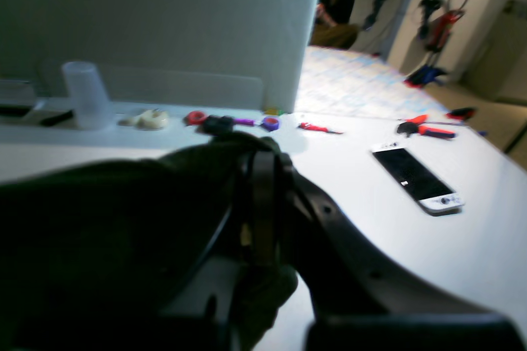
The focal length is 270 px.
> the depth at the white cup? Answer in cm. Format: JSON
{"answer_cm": 57.6}
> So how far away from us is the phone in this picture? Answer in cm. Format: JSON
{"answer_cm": 62.7}
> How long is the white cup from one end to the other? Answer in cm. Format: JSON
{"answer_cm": 14.6}
